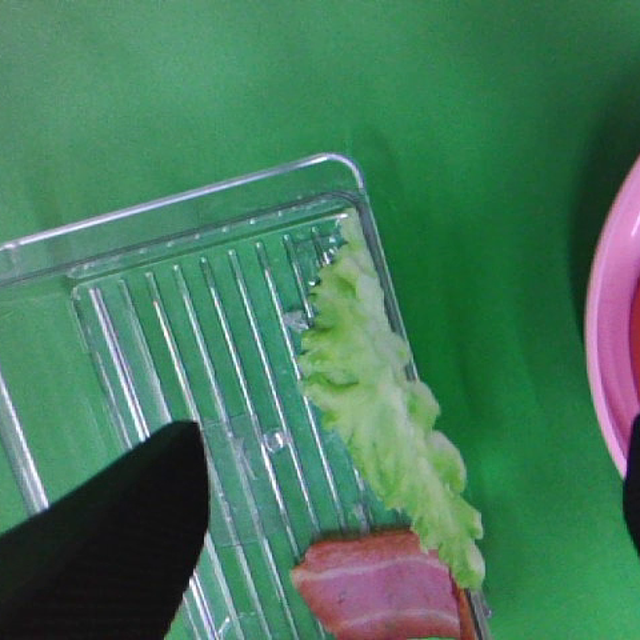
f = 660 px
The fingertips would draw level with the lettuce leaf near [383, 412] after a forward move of 0.102 m.
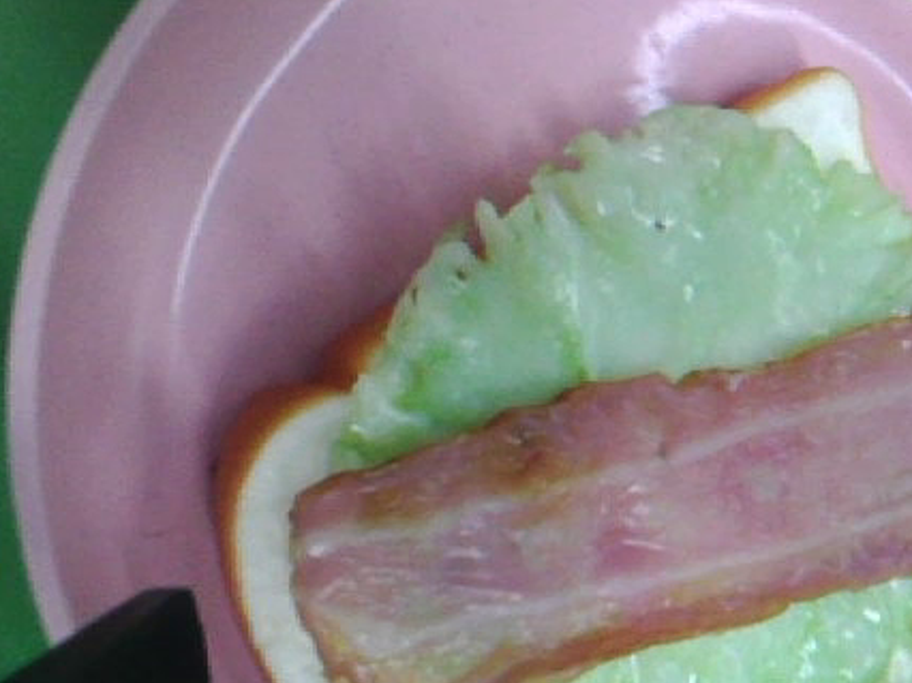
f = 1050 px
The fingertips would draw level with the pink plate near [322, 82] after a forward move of 0.071 m.
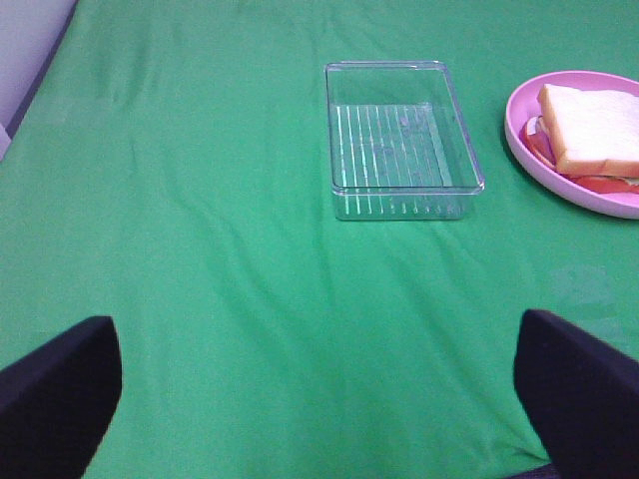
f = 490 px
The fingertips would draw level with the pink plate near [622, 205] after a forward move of 0.314 m.
